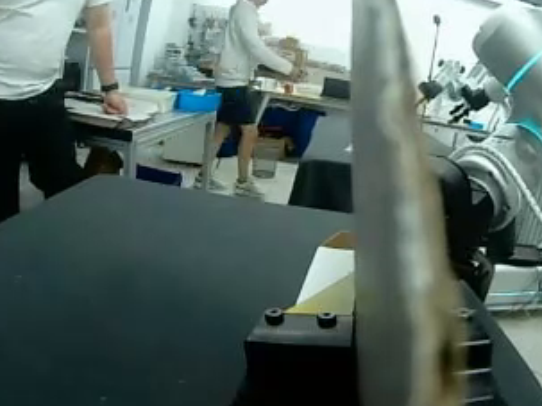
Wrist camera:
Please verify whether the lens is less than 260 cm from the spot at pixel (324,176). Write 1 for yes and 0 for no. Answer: 1
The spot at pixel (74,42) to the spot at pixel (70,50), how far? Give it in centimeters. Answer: My estimate is 9.5 cm.
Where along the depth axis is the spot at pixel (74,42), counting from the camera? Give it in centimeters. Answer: Roughly 320.0 cm.
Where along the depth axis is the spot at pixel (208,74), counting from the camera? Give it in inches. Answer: 180.0 in or so.
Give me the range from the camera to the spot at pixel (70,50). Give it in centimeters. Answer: The camera is 322.8 cm from the spot at pixel (70,50).
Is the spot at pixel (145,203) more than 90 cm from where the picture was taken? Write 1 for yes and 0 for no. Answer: 0
